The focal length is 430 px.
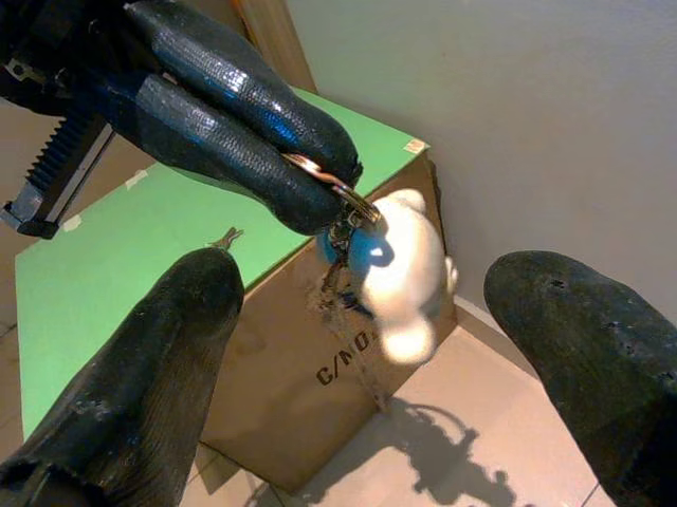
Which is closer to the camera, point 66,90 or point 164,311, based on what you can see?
point 164,311

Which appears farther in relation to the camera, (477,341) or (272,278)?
(477,341)

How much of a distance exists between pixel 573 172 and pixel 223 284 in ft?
1.526

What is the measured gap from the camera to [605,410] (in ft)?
0.219

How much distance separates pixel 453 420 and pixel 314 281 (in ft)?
1.450

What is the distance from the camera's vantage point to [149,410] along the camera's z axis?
6.2cm

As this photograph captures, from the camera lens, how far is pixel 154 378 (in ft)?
0.208

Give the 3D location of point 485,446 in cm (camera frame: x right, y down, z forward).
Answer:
(25.9, 34.9, 74.8)

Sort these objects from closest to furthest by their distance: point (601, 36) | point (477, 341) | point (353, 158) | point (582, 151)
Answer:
1. point (353, 158)
2. point (601, 36)
3. point (582, 151)
4. point (477, 341)

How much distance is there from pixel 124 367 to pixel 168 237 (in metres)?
0.605

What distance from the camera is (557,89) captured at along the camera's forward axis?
409mm

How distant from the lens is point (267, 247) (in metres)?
0.532

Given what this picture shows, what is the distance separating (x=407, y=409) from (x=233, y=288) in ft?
2.662

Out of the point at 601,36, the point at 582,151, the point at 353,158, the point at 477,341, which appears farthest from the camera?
the point at 477,341

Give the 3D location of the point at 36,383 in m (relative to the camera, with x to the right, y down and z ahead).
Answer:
(-0.364, 0.164, 0.514)

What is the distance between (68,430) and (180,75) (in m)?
0.076

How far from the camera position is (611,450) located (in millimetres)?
67

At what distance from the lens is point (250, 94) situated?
9.3cm

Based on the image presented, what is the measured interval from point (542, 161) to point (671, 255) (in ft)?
0.519

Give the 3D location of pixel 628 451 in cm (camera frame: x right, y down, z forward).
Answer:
(4.4, 3.0, 6.4)

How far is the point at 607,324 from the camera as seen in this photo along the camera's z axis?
67 millimetres

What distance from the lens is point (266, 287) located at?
0.508 meters

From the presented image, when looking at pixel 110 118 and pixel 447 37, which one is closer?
pixel 110 118
